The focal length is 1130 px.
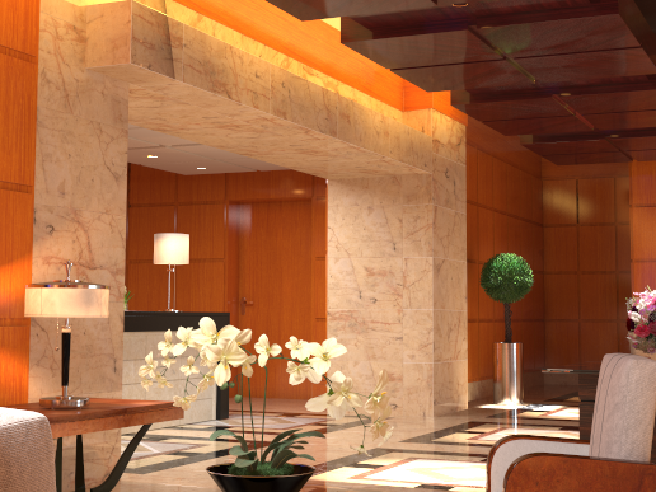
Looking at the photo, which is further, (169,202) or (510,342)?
(169,202)

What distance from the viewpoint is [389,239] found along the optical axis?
13020mm

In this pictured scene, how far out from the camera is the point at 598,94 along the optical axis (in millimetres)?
11008

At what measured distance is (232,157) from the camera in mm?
12951

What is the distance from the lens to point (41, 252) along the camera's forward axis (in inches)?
273

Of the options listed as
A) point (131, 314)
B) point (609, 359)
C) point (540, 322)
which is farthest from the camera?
point (540, 322)

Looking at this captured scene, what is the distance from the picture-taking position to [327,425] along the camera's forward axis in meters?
11.6

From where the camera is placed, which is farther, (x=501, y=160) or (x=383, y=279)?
(x=501, y=160)

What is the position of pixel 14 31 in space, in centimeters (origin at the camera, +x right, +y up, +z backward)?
(-188, 129, -666)

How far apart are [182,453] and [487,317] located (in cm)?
765

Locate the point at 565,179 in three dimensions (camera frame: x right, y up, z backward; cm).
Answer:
(401, 113, -1918)

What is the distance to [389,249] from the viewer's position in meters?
13.0

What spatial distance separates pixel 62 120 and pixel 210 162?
625 centimetres

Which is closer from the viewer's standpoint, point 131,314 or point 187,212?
point 131,314

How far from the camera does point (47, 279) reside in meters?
6.99

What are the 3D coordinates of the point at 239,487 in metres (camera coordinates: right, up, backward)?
(-0.26, -0.70, -3.32)

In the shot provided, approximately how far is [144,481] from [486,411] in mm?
6723

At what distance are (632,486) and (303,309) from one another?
36.3 feet

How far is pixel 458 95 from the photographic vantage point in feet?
37.9

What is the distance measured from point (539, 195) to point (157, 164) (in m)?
7.87

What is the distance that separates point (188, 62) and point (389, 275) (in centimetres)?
560

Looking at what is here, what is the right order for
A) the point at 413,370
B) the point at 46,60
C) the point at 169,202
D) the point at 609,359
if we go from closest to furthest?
the point at 609,359
the point at 46,60
the point at 413,370
the point at 169,202

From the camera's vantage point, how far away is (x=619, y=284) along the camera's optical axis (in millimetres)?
18728
